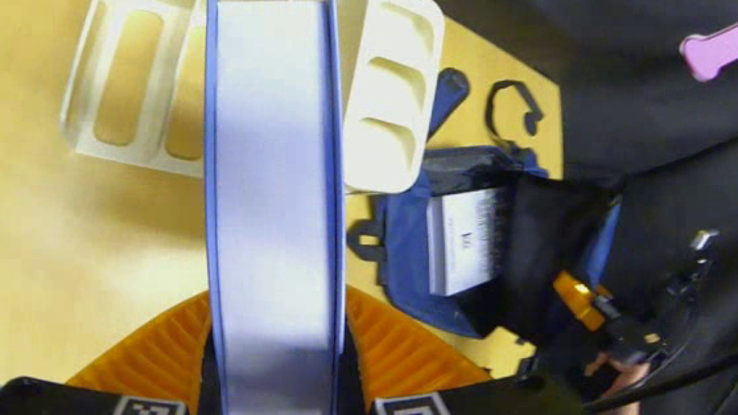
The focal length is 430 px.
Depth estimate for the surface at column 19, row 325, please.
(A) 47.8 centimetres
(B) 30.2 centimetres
B
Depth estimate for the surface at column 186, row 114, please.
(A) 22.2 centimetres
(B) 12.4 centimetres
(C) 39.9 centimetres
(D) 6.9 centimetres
C
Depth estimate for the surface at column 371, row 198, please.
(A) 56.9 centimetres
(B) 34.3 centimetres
A
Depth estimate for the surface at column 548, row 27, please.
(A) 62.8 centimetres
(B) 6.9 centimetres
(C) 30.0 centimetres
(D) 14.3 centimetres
A
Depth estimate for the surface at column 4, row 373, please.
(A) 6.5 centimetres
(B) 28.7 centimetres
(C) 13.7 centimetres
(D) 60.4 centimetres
B
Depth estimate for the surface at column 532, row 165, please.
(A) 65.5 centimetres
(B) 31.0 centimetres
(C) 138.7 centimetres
A
